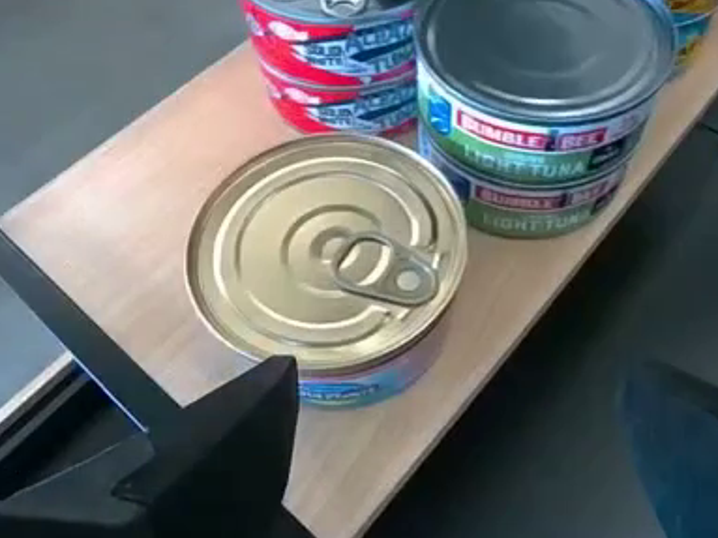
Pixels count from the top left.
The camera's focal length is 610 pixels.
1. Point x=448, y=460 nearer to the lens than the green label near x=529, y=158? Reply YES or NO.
NO.
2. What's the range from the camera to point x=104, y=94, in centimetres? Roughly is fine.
190 centimetres.
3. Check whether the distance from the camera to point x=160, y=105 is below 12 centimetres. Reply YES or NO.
NO.
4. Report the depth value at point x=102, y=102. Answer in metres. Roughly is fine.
1.89 metres.
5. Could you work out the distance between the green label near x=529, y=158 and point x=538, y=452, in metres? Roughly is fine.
0.20 metres.
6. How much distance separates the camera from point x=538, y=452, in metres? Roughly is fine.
0.33 metres.
